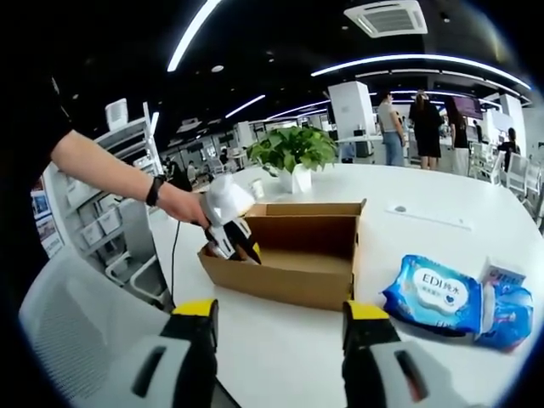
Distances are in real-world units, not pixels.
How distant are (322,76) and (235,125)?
3.14 meters

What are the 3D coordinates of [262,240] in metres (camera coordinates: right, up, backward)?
(-0.043, -0.054, -0.446)

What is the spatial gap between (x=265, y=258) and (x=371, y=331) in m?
0.35

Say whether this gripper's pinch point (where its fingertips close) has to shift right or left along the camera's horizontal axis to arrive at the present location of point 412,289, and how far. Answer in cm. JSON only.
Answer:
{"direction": "right", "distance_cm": 18.4}

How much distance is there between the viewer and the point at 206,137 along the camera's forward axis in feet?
16.96

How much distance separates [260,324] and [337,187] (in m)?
0.65

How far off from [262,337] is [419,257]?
29.2 centimetres

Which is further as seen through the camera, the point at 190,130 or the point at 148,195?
the point at 190,130

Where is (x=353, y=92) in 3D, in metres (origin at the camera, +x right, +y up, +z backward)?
(2.235, 3.842, -4.087)

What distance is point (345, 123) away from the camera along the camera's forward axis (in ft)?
15.56

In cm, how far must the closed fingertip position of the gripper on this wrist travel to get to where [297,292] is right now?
14.2

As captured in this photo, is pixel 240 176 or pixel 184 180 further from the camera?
pixel 184 180

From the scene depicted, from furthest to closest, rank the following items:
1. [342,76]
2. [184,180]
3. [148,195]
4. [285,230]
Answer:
[342,76]
[184,180]
[285,230]
[148,195]

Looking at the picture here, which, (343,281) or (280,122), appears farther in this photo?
(280,122)

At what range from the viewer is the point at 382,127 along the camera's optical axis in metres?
2.24

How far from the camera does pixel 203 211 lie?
288 millimetres

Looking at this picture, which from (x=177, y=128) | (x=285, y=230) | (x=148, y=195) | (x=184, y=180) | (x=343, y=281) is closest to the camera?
(x=343, y=281)

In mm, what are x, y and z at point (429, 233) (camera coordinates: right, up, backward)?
(373, -36, -328)

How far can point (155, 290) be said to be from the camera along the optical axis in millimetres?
800

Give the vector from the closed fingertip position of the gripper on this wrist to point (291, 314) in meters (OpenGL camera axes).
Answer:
(0.008, -0.101, -0.134)

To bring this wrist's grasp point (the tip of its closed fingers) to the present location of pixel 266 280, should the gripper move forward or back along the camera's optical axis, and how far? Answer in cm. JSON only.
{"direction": "forward", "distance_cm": 14.3}

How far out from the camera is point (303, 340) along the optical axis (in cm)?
21.3

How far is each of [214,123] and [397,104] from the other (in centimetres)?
621.5

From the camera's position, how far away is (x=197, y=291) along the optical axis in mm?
349

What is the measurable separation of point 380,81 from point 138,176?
21.845 ft

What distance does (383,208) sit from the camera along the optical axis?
0.49m

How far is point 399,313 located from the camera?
18.6 cm
